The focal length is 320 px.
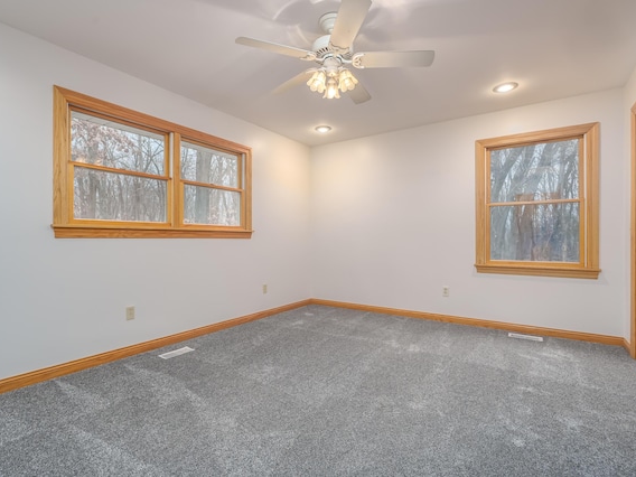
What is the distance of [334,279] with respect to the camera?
4.72 m

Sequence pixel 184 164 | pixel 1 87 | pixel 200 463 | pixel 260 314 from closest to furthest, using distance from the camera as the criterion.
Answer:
pixel 200 463 → pixel 1 87 → pixel 184 164 → pixel 260 314

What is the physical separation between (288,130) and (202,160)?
4.12 feet

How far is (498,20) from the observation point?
82.4 inches

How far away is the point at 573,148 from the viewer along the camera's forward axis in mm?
3310

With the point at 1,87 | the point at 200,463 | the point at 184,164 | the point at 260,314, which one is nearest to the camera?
the point at 200,463

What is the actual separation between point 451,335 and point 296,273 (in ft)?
7.17

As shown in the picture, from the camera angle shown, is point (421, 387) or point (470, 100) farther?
point (470, 100)

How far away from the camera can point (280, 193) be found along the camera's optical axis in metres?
4.37

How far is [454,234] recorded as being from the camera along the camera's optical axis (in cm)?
383

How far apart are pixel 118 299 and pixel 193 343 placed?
2.61ft

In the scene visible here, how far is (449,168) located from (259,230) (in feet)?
7.92

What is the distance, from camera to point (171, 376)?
2.29 metres

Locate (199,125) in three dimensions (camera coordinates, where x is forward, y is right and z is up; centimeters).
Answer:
(332, -124, 118)

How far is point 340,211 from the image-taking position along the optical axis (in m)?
4.64

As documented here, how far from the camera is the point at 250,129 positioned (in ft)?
12.8

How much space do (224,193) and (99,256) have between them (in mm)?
1495

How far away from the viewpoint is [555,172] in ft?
11.1

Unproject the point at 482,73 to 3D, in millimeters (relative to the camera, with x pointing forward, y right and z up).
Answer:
(2740, 1366, 1380)

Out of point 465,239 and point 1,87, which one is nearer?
point 1,87

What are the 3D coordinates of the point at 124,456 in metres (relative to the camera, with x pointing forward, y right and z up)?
(1.45, -0.89, -1.00)

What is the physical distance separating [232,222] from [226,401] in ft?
7.27
